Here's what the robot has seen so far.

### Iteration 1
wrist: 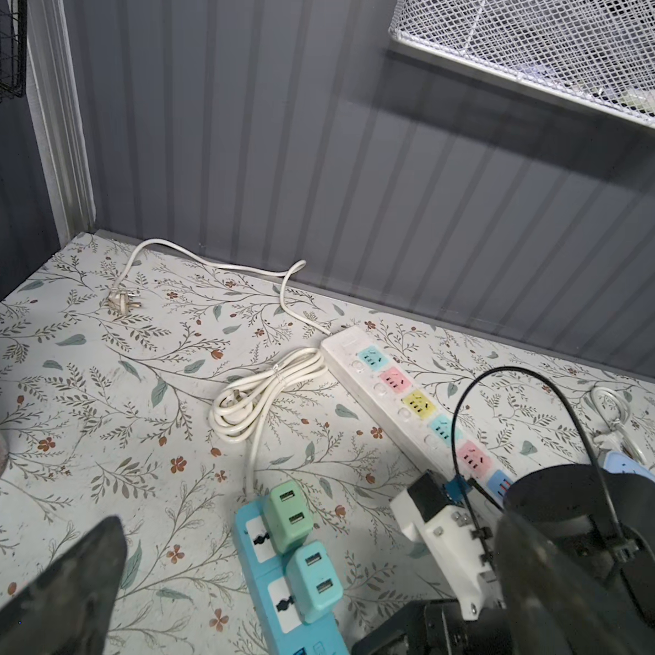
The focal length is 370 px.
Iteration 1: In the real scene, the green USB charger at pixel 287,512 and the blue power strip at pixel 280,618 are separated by 71 mm, point to point.

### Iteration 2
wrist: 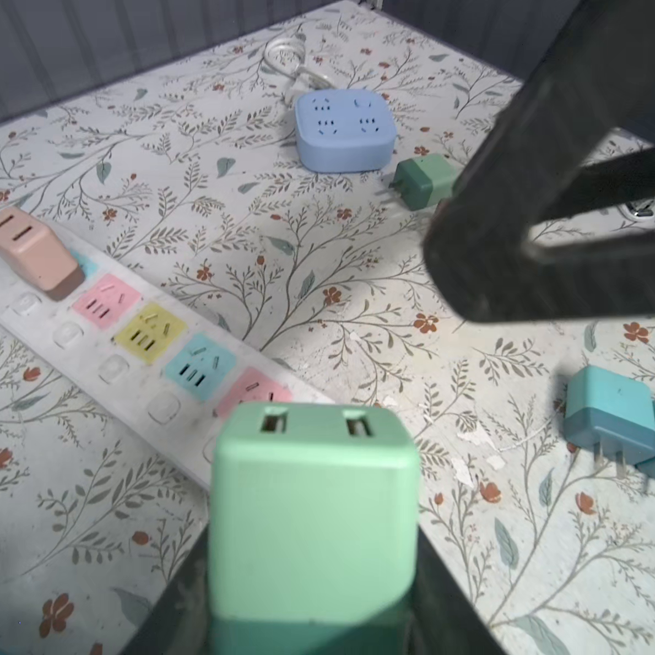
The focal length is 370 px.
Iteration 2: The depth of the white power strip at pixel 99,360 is 231 mm.
